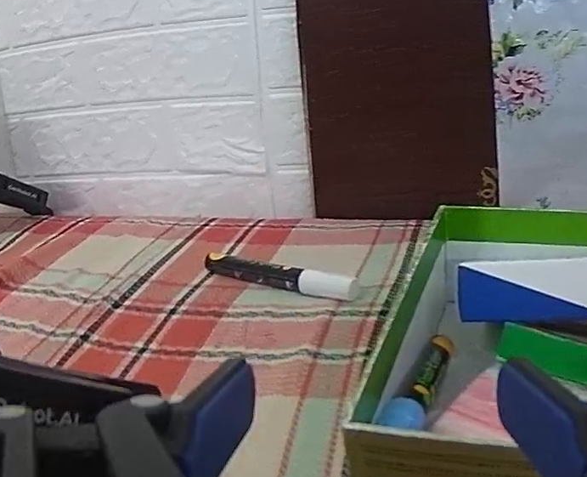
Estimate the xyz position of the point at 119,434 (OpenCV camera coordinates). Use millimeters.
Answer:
(-25, 27, 85)

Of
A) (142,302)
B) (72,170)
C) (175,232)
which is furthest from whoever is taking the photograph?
(72,170)

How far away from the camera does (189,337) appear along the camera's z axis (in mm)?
408

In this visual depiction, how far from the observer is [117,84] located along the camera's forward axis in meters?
0.619

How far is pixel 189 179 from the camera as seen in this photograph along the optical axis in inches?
25.08

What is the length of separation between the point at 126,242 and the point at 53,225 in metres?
0.119

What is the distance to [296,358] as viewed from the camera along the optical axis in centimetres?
36.7

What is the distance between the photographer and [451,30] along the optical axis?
19.52 inches

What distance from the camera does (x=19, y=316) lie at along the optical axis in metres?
0.448

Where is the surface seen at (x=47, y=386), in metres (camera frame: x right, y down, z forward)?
(-0.059, 0.034, 0.138)

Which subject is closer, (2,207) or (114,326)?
(114,326)

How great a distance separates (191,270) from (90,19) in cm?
29.4

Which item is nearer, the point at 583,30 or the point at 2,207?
the point at 583,30

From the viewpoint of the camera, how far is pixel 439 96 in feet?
1.704

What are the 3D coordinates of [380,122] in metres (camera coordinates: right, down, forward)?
(0.075, -0.101, 0.545)

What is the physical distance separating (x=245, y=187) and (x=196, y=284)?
167 millimetres

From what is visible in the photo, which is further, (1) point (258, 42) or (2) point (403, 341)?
(1) point (258, 42)

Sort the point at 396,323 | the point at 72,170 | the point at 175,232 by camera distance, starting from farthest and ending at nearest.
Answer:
the point at 72,170, the point at 175,232, the point at 396,323

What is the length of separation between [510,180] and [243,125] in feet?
0.838

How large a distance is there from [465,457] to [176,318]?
0.275m

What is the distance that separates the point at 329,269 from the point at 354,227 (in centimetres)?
8.4

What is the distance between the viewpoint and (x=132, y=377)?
37.1 centimetres

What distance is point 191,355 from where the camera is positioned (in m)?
0.387
